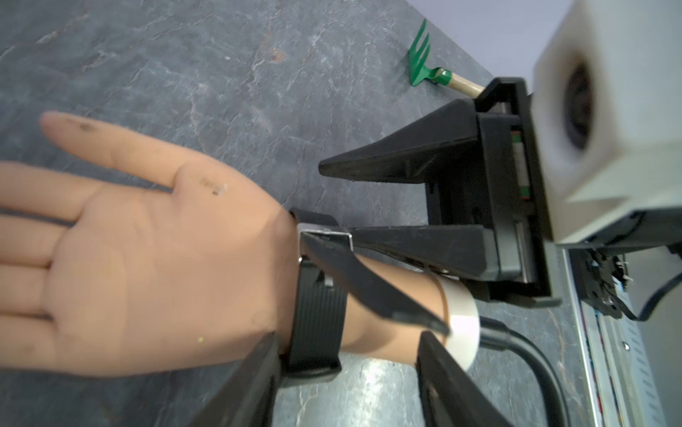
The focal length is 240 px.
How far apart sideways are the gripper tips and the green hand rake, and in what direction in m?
right: 0.133

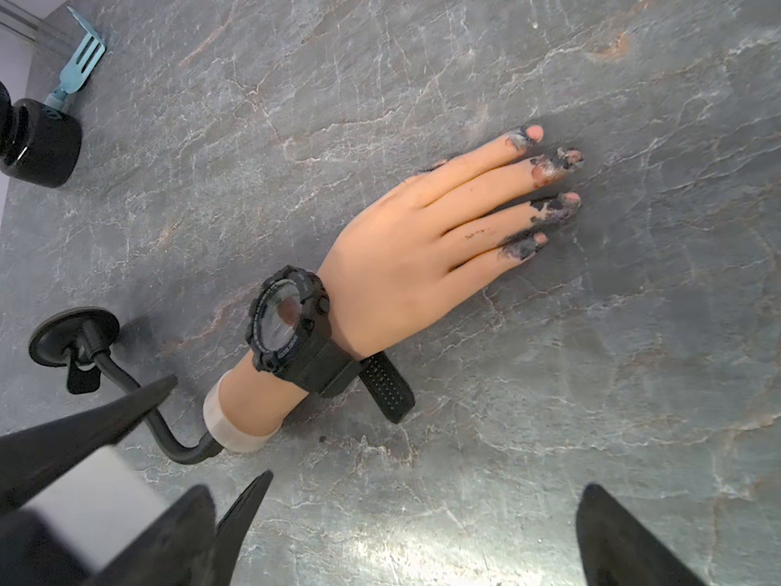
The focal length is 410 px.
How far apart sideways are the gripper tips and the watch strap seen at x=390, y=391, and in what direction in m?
left: 0.002

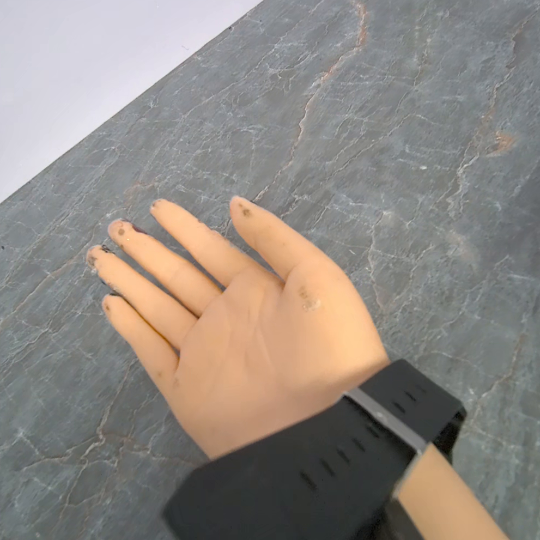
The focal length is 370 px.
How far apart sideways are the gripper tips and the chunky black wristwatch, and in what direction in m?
left: 0.004

